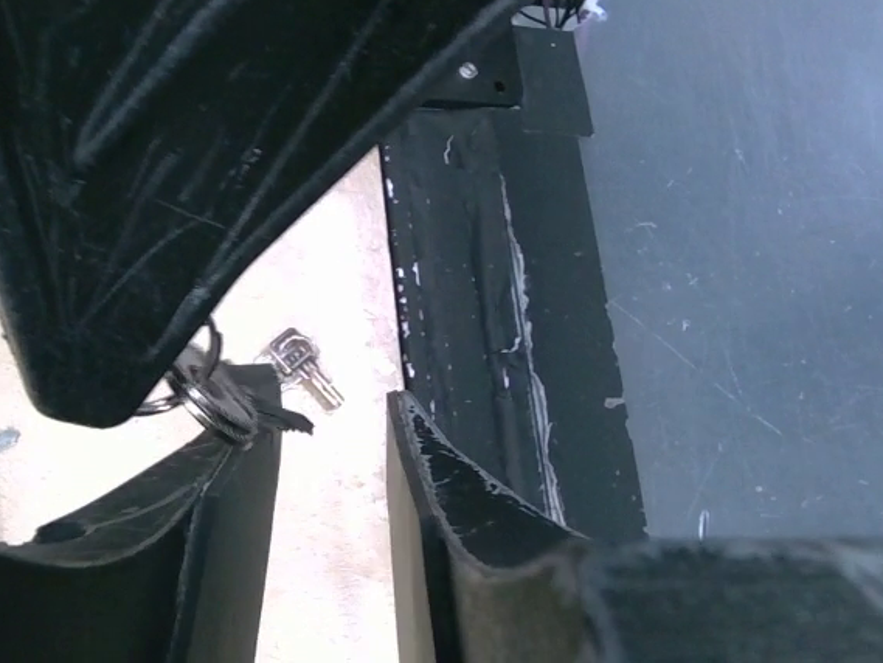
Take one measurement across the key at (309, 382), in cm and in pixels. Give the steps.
Physical size ≈ 3.8 cm
Edges: (281, 334), (326, 409)
Size in pixels = √((326 - 281)² + (409 - 334)²) = 87 px
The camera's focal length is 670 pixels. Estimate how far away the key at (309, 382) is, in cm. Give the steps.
Distance from the camera = focal length · physical size / size in pixels = 670 · 3.8 / 87 = 29.3 cm
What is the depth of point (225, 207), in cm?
7.9
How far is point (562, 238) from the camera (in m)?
0.345
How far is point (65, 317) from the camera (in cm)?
7.4
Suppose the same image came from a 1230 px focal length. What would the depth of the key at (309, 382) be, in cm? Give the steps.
Distance from the camera = focal length · physical size / size in pixels = 1230 · 3.8 / 87 = 53.7 cm
